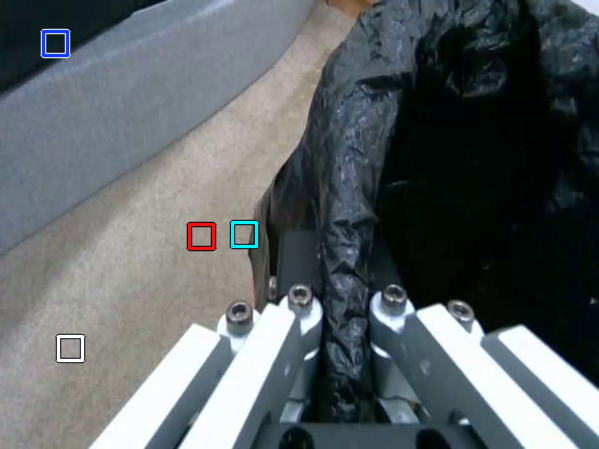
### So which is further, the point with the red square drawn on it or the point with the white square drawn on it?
The point with the red square drawn on it.

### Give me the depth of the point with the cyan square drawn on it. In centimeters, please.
Approx. 53.3 cm.

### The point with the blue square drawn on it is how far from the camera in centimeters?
Approx. 34.1 cm.

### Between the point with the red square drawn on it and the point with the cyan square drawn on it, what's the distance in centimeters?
Approx. 7.1 cm.

